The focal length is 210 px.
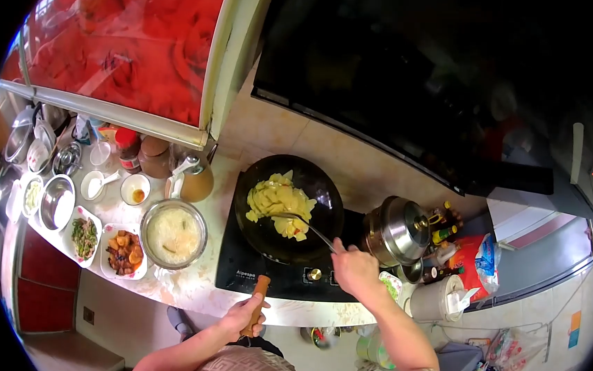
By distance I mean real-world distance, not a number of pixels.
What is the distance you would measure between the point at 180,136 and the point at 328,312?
0.685m

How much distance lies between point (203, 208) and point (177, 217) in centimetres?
10.0

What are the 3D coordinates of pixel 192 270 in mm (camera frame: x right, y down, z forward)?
(-308, 248, 543)

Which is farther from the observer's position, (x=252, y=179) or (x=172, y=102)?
(x=252, y=179)

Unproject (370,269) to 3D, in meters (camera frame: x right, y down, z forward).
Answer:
(0.137, 0.156, 0.361)

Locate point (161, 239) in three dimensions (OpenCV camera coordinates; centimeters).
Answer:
(-39.7, 15.5, 52.0)

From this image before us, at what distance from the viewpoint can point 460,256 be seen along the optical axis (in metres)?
0.684

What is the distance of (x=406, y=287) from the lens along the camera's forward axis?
0.765 meters

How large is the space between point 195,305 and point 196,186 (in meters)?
0.361

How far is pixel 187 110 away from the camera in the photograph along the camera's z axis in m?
0.172

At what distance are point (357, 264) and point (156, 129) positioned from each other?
0.382 metres

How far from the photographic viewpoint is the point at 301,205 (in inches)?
26.51

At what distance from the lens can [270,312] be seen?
587mm

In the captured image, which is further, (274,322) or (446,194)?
(446,194)

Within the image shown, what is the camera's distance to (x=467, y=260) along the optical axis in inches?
24.70

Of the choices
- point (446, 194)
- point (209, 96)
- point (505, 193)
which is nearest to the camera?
point (209, 96)

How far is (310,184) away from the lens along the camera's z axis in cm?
64.0

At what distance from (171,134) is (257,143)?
1.680 ft

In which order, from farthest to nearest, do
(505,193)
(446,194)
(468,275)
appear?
1. (446,194)
2. (468,275)
3. (505,193)

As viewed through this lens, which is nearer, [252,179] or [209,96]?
[209,96]

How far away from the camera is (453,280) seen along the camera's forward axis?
62.0 cm

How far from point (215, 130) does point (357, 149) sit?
1.844ft

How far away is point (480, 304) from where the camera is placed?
1.769ft
